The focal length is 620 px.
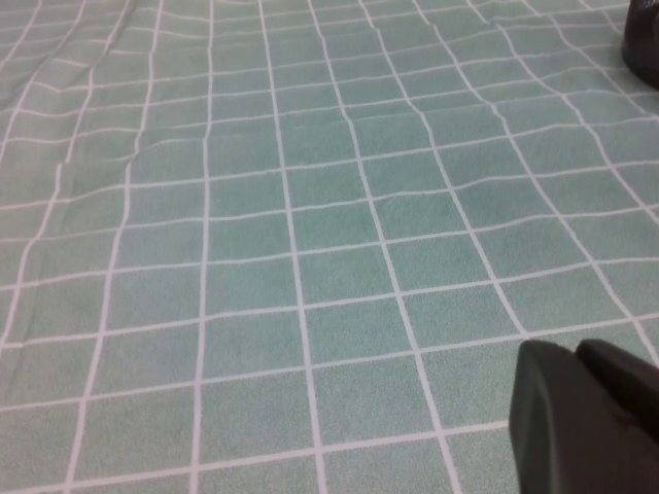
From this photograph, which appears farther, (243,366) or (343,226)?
(343,226)

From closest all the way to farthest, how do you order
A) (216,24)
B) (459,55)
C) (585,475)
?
(585,475), (459,55), (216,24)

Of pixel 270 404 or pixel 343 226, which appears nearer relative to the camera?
pixel 270 404

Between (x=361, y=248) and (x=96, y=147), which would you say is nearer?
(x=361, y=248)

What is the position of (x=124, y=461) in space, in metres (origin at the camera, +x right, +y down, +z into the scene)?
(-0.078, 0.080, 0.242)

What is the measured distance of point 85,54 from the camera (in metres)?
0.516

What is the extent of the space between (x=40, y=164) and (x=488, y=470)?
1.055 ft

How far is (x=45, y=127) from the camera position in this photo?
1.410ft

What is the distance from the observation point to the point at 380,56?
0.493 meters

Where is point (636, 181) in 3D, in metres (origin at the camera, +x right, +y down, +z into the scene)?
(0.173, -0.041, 0.350)

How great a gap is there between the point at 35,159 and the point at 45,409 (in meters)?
0.199

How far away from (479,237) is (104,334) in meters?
0.192

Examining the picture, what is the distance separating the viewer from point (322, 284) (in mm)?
307

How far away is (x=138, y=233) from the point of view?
0.343 metres

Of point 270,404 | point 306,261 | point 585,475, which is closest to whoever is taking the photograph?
point 585,475

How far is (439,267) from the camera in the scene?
0.310 metres

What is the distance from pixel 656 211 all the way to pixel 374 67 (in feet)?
0.776

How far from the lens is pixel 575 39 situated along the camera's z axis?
48.8cm

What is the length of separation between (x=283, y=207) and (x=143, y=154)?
0.362ft

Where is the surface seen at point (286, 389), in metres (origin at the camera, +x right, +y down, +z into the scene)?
(-0.016, 0.057, 0.261)

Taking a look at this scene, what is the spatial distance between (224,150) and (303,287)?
5.41 inches

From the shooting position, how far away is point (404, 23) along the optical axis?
0.539 m

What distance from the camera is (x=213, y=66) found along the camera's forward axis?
0.494 m
